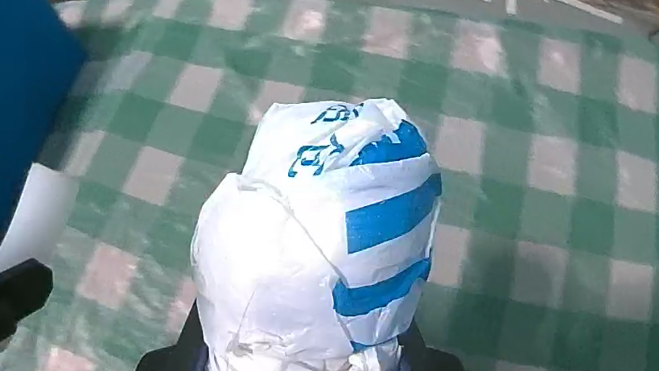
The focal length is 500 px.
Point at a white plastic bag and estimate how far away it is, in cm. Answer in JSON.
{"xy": [309, 248], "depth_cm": 8.1}
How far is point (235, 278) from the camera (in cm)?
8.5
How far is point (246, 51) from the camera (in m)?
0.340
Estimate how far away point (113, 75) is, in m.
0.352
